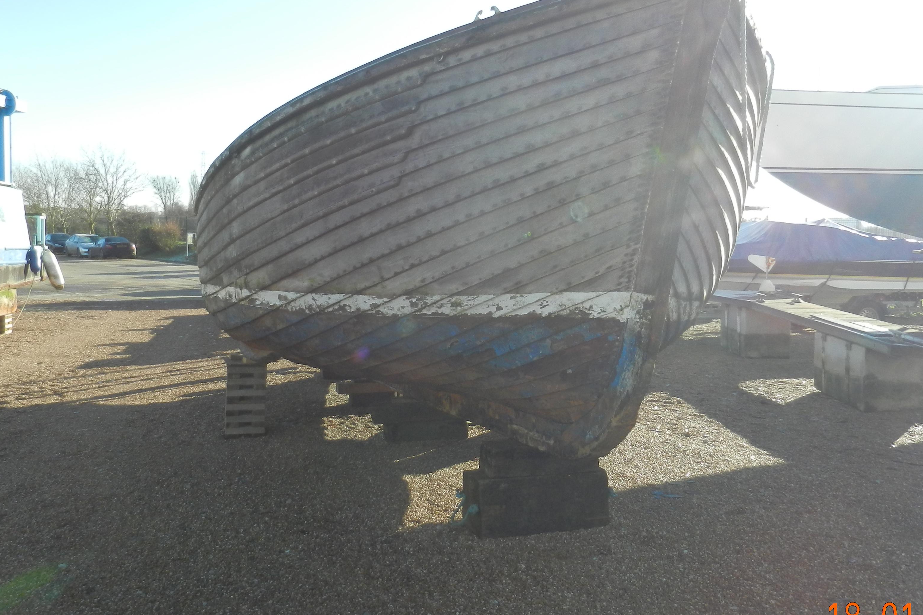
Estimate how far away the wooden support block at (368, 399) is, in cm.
481.6
